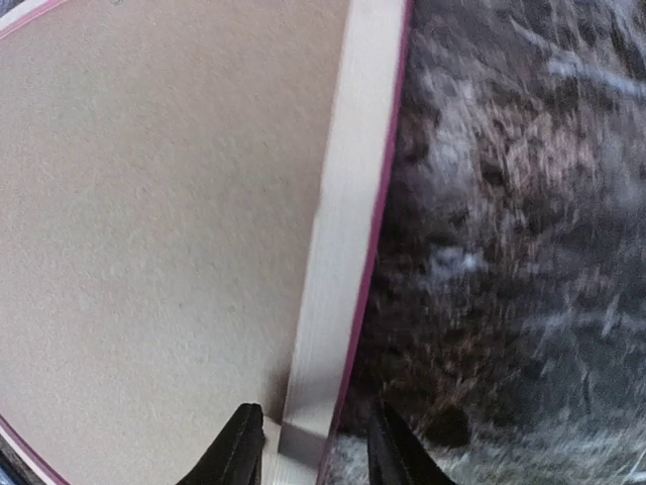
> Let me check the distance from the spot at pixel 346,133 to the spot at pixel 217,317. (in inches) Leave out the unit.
2.8
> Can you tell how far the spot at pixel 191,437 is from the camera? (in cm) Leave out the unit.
11.8
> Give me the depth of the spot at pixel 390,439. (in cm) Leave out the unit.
7.2
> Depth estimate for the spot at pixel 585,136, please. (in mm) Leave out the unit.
78
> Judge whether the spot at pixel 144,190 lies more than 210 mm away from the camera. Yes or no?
no
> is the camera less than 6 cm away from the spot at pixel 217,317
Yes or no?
no
